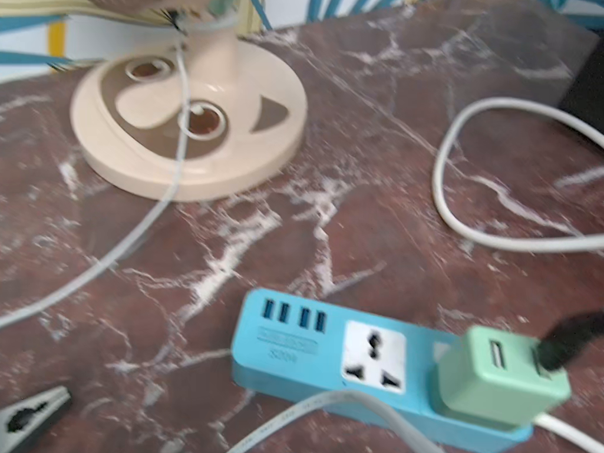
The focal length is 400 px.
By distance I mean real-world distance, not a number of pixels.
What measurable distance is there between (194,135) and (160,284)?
124 millimetres

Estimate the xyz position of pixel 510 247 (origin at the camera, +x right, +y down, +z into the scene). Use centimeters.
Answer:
(14.3, 1.5, 30.0)

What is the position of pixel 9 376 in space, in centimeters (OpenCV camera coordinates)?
(-17.9, 8.6, 21.4)

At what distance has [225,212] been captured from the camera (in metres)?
0.32

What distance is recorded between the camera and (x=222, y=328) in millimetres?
255

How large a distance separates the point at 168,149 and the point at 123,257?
9.1cm

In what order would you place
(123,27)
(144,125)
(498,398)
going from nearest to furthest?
(498,398) < (144,125) < (123,27)

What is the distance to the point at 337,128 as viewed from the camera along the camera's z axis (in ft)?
1.31

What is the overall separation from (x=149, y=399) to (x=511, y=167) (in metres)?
0.35

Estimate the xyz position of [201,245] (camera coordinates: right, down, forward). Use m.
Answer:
(-0.078, 0.014, 0.293)

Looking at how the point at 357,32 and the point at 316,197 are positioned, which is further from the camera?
the point at 357,32

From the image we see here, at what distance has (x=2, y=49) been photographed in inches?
15.73

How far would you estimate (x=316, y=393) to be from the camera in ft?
0.71

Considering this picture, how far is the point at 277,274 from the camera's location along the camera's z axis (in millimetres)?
286

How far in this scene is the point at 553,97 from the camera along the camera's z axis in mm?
469

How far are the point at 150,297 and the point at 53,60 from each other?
33.7 centimetres

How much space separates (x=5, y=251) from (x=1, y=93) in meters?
0.20

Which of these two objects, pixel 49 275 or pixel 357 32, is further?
pixel 357 32

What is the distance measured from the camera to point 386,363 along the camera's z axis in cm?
22.4

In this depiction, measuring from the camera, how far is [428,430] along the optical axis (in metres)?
0.22

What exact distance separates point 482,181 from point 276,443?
0.903 ft

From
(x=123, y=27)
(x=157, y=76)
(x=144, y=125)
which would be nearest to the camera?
(x=144, y=125)

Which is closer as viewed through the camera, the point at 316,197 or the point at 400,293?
the point at 400,293
